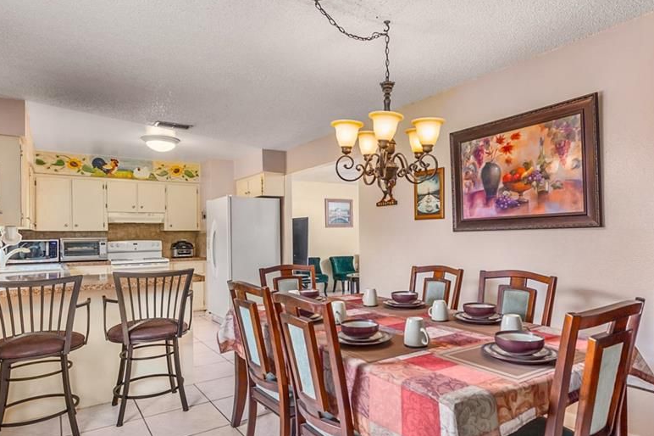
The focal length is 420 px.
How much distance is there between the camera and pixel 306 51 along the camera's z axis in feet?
8.81

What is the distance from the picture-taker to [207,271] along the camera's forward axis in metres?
6.22

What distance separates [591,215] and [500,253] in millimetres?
672

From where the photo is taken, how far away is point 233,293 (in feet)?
7.20

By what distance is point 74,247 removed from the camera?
5841mm

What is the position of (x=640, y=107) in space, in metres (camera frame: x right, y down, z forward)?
(1.69, -0.59, 2.26)

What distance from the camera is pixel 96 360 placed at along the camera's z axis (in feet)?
10.2

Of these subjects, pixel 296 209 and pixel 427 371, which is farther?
pixel 296 209

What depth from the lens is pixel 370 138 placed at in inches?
91.8

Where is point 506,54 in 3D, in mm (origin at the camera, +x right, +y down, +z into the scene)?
(1154, -1042, 2745)

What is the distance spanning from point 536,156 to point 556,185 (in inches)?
9.2

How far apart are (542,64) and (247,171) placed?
4150 millimetres

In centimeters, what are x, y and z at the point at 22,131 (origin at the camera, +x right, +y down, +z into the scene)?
(-252, -71, 367)

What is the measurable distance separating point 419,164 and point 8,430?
9.79 feet

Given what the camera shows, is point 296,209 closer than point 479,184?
No

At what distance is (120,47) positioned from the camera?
2.62 meters

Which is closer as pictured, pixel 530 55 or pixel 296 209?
pixel 530 55

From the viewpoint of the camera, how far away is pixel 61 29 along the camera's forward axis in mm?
2417

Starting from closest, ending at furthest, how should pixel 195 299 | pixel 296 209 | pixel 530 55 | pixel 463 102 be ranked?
pixel 530 55, pixel 463 102, pixel 195 299, pixel 296 209

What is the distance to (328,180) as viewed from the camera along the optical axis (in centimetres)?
790

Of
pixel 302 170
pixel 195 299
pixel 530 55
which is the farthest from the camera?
pixel 195 299

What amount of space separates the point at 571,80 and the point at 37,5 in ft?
9.63

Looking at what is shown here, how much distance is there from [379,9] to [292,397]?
6.39 feet
